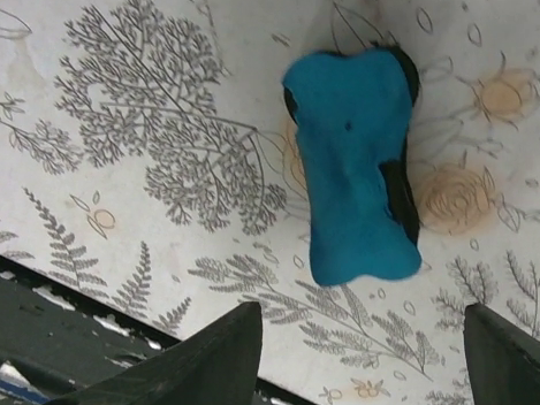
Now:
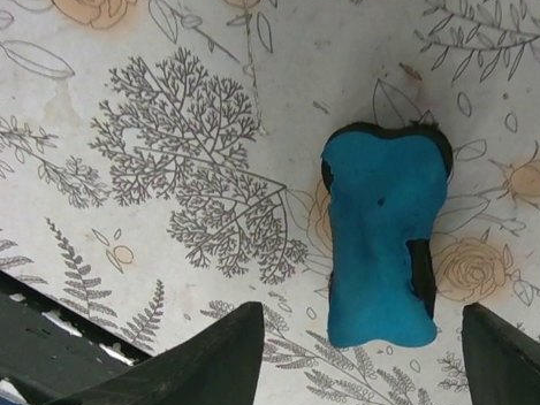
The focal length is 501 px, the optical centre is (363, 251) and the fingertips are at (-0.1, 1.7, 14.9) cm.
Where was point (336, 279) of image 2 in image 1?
[314, 215]
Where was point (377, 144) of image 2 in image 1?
[336, 65]
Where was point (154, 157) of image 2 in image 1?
[122, 111]
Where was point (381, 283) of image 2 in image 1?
[359, 213]
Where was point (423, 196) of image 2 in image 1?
[388, 113]
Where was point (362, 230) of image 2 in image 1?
[332, 157]
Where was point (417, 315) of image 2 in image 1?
[399, 243]
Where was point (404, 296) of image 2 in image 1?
[383, 223]
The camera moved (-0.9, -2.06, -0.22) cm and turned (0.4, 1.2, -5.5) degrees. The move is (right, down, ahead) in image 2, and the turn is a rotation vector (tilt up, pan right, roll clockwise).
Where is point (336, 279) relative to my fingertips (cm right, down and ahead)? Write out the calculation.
Match in image 1: (314, 215)
Lens distortion: small
Corrected for the turn = (314, 215) rotated by (-0.4, -1.2, 5.5) degrees = (307, 213)
Shift in y = 213 - 279 = -66 px
Pixels from centre = 213 - 251 = -38 px
Depth = (focal length * move down - pixels from centre * move ahead) / shift = (501 * (-2.06) - (-38) * (-0.22)) / (-66) = (-1032.06 - 8.36) / (-66) = -1040.42 / (-66) = 15.8 cm
Right of the camera = (x - centre x) * depth / focal length = (336 - 363) * 15.8 / 501 = -0.9 cm
Down from the camera = (y - centre y) * depth / focal length = (279 - 251) * 15.8 / 501 = 0.9 cm
Offset = (right, down, depth) - fingertips = (-0.9, 0.9, 15.8) - (-0.1, 1.7, 14.9) = (-0.8, -0.8, 0.9) cm
Would the fingertips close on that exact spot? maybe
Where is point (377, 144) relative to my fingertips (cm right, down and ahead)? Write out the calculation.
Match in image 1: (336, 65)
Lens distortion: small
Corrected for the turn = (336, 65) rotated by (-0.4, -1.2, 5.5) degrees = (343, 67)
Shift in y = 67 - 144 = -77 px
Pixels from centre = 67 - 251 = -184 px
Depth = (focal length * move down - pixels from centre * move ahead) / shift = (501 * (-2.06) - (-184) * (-0.22)) / (-77) = (-1032.06 - 40.48) / (-77) = -1072.54 / (-77) = 13.9 cm
Right of the camera = (x - centre x) * depth / focal length = (377 - 363) * 13.9 / 501 = 0.4 cm
Down from the camera = (y - centre y) * depth / focal length = (144 - 251) * 13.9 / 501 = -3.0 cm
Offset = (right, down, depth) - fingertips = (0.4, -3.0, 13.9) - (-0.1, 1.7, 14.9) = (0.5, -4.7, -1.0) cm
Would the fingertips close on that exact spot? no
